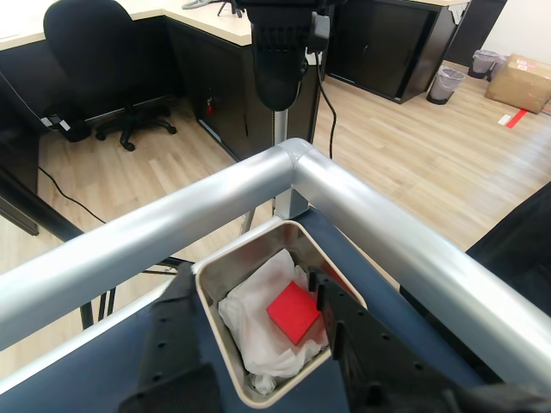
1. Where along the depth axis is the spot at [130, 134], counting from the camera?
53.9 inches.
